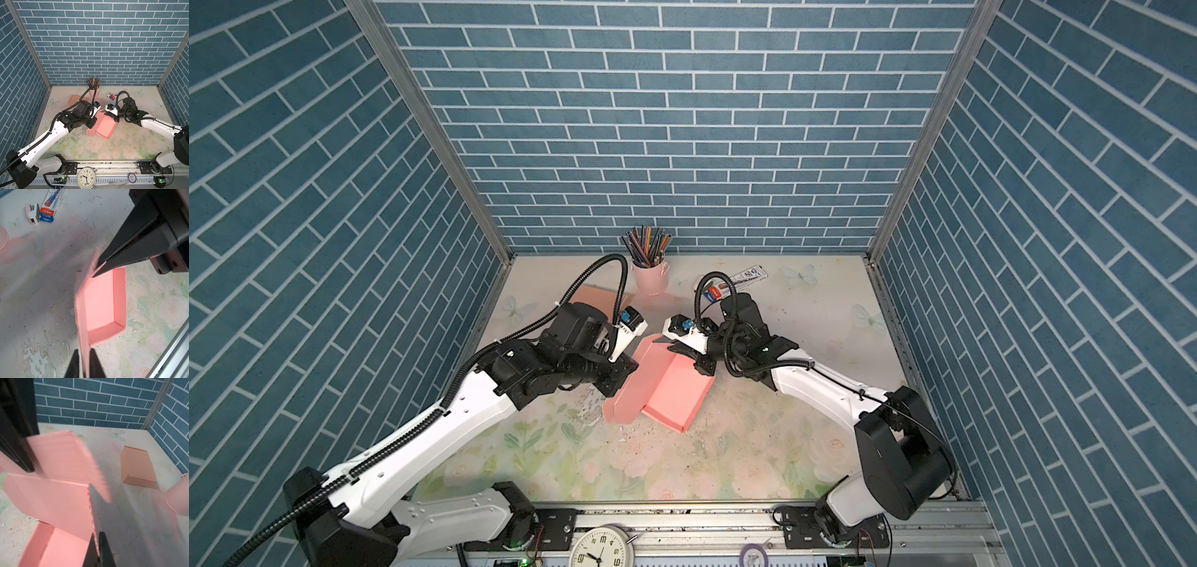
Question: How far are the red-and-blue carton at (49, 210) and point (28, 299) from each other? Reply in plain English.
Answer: approx 29.1 cm

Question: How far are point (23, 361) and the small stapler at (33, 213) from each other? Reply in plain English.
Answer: approx 41.3 cm

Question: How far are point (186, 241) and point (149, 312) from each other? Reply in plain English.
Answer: approx 26.2 cm

